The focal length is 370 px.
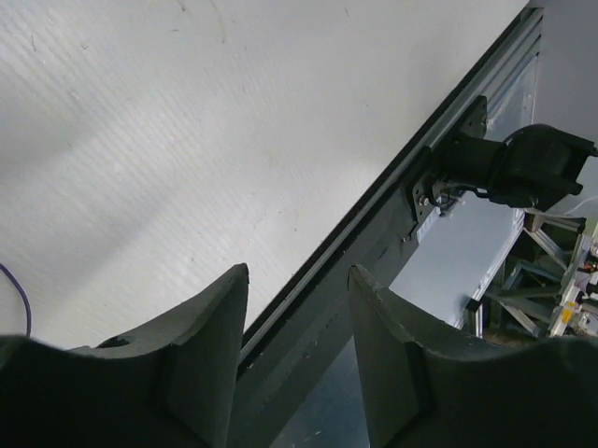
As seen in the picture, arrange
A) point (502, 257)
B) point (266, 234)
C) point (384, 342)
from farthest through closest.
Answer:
1. point (502, 257)
2. point (266, 234)
3. point (384, 342)

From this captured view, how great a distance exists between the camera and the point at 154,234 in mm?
235

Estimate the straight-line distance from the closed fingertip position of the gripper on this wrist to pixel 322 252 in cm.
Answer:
22.6

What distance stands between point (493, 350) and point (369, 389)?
0.051 m

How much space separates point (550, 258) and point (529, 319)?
97.2 centimetres

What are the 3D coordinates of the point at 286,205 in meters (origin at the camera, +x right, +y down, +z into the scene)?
(-0.013, -0.021, 0.313)

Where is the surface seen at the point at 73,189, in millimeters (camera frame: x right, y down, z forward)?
(-121, -22, 193)

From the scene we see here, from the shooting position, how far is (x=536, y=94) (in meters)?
0.674

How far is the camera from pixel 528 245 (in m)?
3.269

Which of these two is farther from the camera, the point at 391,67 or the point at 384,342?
the point at 391,67

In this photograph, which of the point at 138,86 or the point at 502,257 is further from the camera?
the point at 502,257

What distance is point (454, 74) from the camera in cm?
44.3

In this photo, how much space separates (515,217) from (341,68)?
76.9 cm

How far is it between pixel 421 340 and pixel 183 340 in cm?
4.9

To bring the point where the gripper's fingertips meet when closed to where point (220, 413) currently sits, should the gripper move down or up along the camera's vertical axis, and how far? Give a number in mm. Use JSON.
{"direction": "down", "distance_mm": 34}

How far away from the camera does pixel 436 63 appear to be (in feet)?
1.335

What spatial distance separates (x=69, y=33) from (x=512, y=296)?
14.384 ft

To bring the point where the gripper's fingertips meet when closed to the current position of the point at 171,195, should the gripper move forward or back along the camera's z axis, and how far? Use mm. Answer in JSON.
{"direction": "forward", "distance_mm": 85}

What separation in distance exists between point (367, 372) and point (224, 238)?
18.8 cm

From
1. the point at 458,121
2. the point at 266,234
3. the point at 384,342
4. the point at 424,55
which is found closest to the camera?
the point at 384,342

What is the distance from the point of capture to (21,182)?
0.175 m

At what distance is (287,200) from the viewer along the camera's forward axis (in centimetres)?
31.1

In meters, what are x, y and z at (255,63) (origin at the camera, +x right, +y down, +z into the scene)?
(-0.031, -0.112, 0.245)

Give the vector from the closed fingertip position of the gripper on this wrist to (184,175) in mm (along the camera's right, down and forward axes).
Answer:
(-74, -53, 87)

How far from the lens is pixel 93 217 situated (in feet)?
0.671

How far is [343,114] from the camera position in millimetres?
325

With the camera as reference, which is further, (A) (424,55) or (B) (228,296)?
(A) (424,55)
